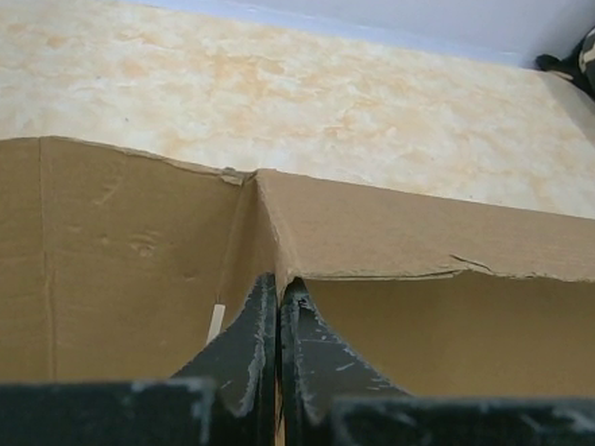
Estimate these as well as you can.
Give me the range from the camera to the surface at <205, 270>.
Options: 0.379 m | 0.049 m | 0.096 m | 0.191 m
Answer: 0.191 m
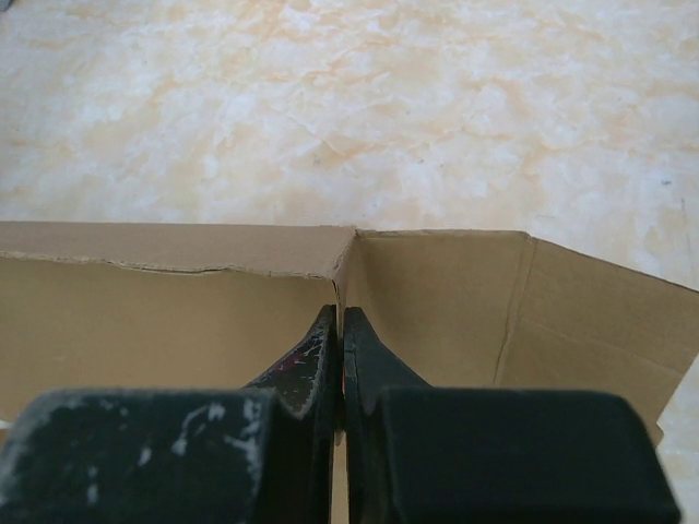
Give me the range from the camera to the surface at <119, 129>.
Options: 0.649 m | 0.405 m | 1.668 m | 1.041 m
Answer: 0.405 m
